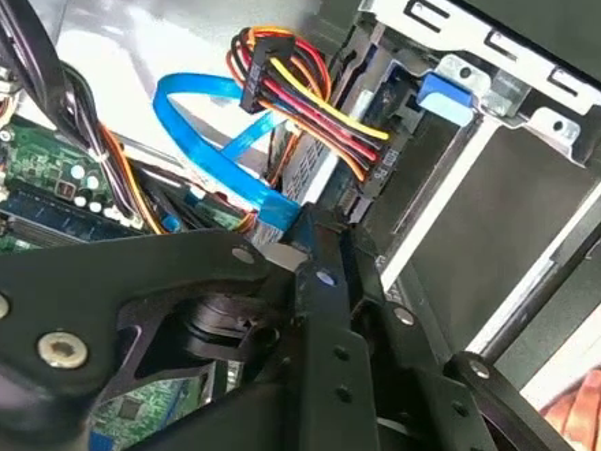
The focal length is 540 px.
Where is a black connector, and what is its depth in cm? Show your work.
Pixel: (268, 45)
Edge pixels: (244, 108), (279, 37)
Span in the image = √((279 - 244)² + (108 - 37)²) = 79 px
True span ≈ 2.5 cm
Depth = focal length · true span / span in the image = 540 · 2.5 / 79 = 17.1 cm
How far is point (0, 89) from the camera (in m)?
0.265
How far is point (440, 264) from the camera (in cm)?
29.3
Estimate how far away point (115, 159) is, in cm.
25.9
